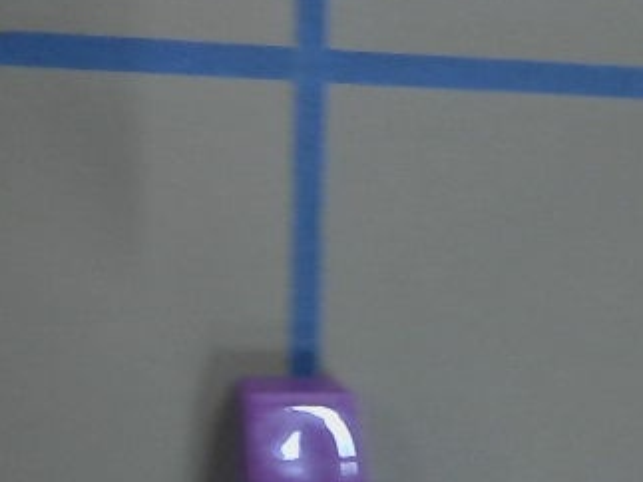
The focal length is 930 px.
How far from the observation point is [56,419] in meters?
0.268

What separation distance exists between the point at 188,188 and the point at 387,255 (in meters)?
0.065

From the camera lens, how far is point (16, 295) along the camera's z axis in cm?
26.2

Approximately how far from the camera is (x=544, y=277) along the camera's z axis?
30.3 cm

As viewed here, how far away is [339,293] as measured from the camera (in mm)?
287

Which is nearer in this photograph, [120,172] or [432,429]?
[120,172]

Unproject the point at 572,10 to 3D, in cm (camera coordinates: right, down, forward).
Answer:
(7.7, -7.2, 29.7)

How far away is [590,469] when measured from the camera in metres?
0.313

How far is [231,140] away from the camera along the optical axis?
10.79 inches

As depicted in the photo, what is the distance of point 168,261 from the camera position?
0.894 feet

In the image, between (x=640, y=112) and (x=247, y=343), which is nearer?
(x=247, y=343)

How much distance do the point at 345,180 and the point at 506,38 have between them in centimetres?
6.7

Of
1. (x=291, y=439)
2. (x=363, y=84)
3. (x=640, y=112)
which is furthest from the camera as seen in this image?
(x=640, y=112)

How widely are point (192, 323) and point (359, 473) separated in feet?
0.210

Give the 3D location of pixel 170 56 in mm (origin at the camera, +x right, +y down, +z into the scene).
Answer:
(-44, -54, 267)

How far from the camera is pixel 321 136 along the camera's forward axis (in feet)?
0.922

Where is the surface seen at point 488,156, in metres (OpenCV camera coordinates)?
(0.051, -0.026, 0.295)

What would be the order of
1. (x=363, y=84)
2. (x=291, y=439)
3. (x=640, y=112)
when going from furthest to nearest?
(x=640, y=112) → (x=363, y=84) → (x=291, y=439)

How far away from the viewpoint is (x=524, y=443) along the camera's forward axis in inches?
12.08

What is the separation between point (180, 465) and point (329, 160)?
0.102 m

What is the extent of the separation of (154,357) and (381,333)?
0.070 m

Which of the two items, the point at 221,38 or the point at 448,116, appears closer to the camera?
the point at 221,38

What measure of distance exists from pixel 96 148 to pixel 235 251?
5.2cm
